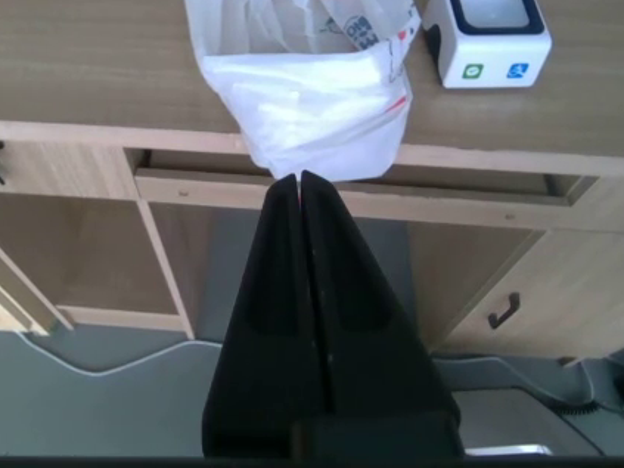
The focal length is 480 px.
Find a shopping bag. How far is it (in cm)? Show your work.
Location: (304, 70)
Endpoints: (195, 59), (404, 59)
Size in the image = 404 − 195 = 209 px
True size ≈ 16.7 cm
Depth = focal length × true size ÷ size in the image = 480 × 16.7 ÷ 209 = 38.4 cm
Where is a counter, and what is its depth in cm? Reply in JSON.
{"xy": [0, 25], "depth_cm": 52.6}
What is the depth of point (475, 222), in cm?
53.0
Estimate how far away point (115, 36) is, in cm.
51.4
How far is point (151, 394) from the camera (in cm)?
94.8
